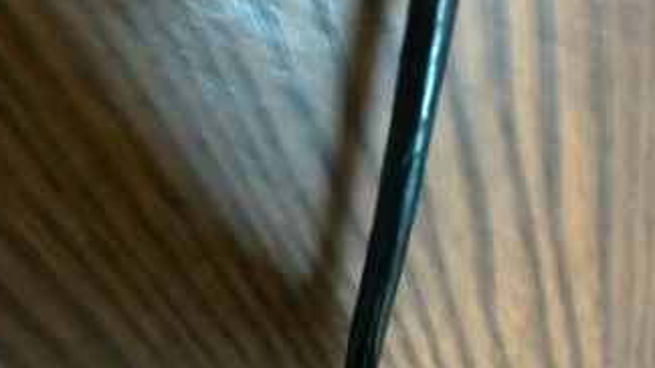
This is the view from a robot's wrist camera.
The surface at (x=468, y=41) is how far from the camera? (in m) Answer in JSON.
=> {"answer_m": 0.076}
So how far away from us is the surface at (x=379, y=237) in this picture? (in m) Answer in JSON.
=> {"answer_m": 0.084}
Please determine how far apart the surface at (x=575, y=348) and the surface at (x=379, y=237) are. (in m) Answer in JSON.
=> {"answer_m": 0.066}
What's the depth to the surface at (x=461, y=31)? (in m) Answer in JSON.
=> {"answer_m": 0.075}
